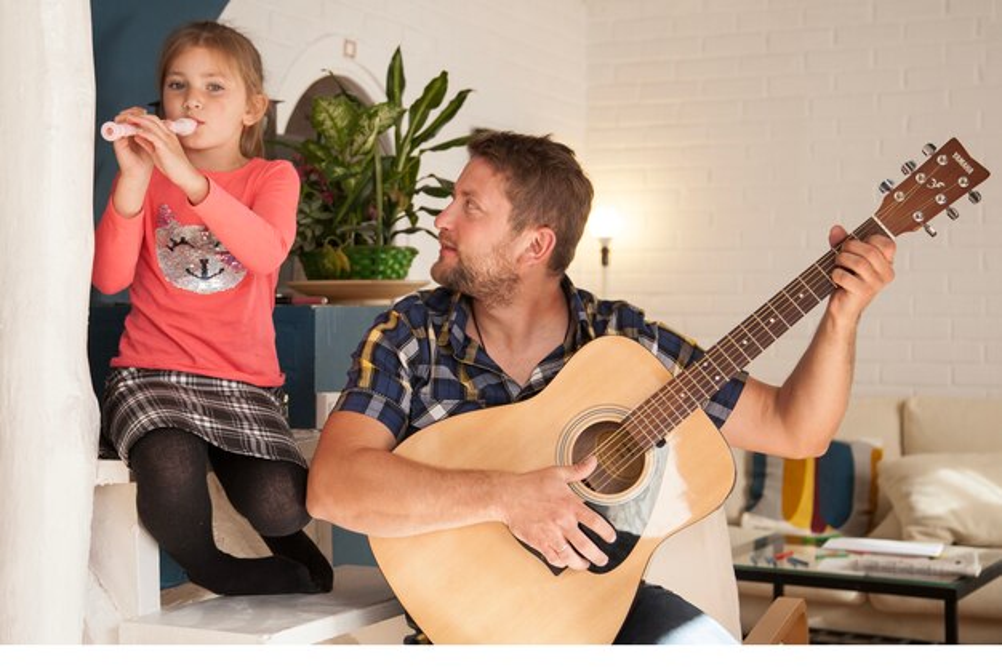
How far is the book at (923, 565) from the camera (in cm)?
407.0
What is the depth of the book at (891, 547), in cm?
418.8
